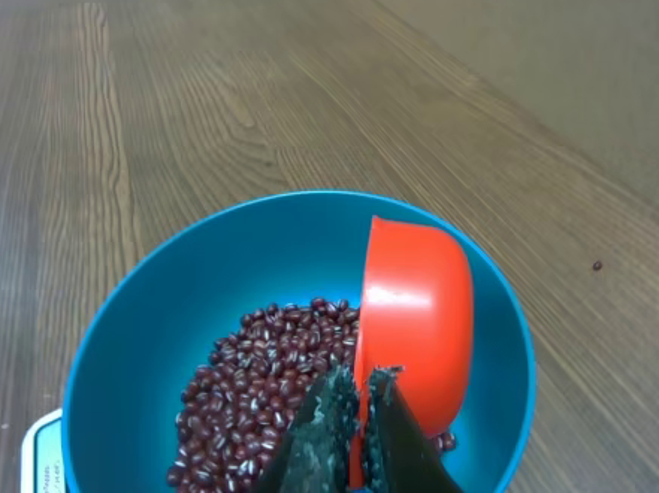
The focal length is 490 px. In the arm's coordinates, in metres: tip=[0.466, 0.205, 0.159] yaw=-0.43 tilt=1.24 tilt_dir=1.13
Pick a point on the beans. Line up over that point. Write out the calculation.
Beans: at (253, 381)
Going straight down, the gripper lands: below the picture
Offset right in the picture ≈ -0.048 m
Offset up in the picture ≈ 0.065 m
Picture right, in the arm's axes = (cos(yaw), sin(yaw)) = (cos(-0.43), sin(-0.43)) = (0.909, -0.417)
Picture up, in the arm's axes = (-sin(yaw), cos(yaw)) = (0.417, 0.909)
Move = offset right · picture right + offset up · picture up = -0.048 · (0.909, -0.417) + 0.065 · (0.417, 0.909) = (-0.017, 0.079) m
Target = tip + move = (0.466, 0.205) + (-0.017, 0.079) = (0.449, 0.284) m
Distance to move = √((-0.017)² + 0.079²) = 0.081 m
Lined up already (within 0.02 m)? 0.081 ≥ 0.02, so no
